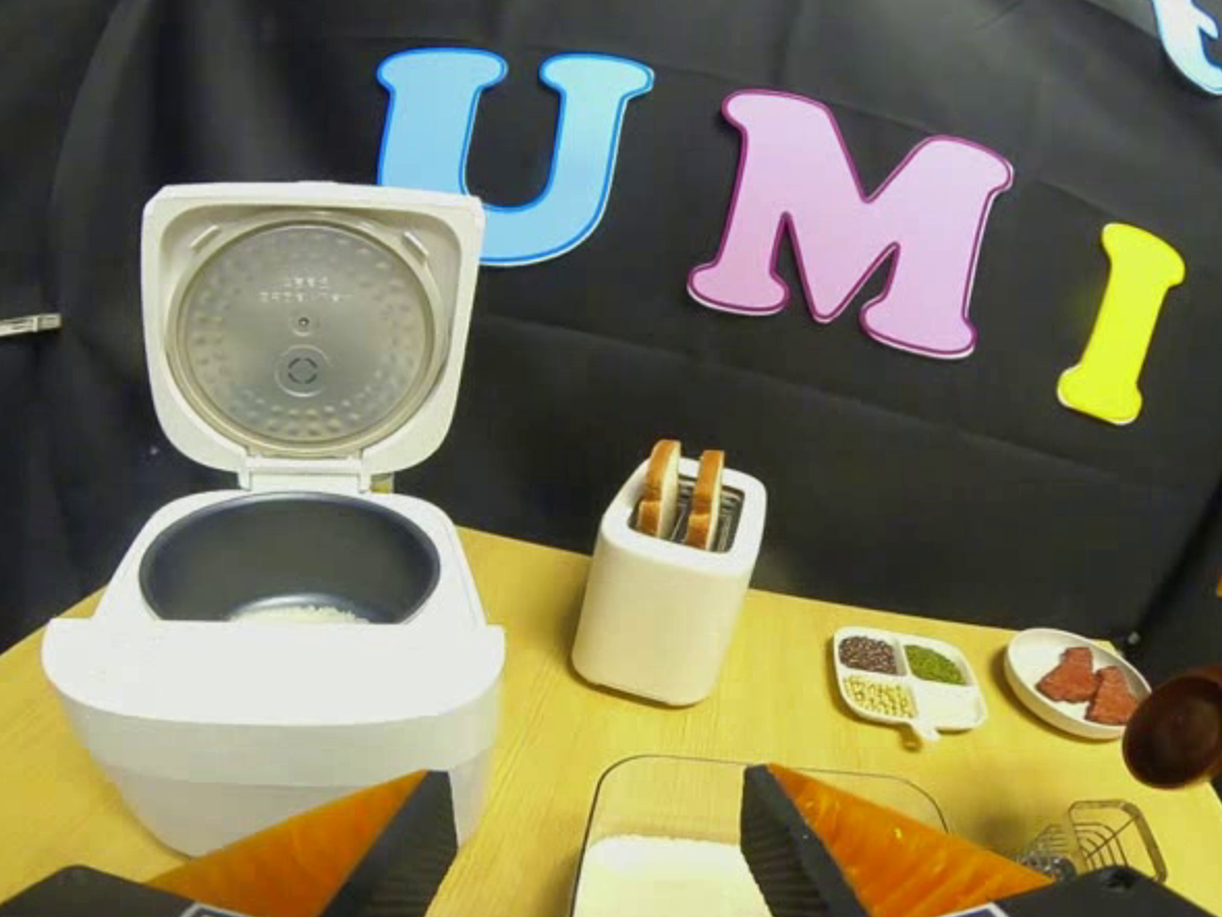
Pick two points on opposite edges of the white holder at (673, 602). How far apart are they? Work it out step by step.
Physical size ≈ 12.1 cm
Opposite edges: (594, 552), (746, 594)
Size in pixels = √((746 − 594)² + (594 − 552)²) = 158 px
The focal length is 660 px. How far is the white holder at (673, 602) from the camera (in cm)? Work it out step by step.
Distance = focal length × physical size ÷ size in pixels = 660 × 12.1 ÷ 158 = 50.5 cm
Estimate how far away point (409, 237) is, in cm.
40.9
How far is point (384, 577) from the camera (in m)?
0.477
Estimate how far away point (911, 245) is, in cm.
64.3
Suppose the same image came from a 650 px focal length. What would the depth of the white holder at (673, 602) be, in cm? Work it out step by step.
Distance = focal length × physical size ÷ size in pixels = 650 × 12.1 ÷ 158 = 49.8 cm
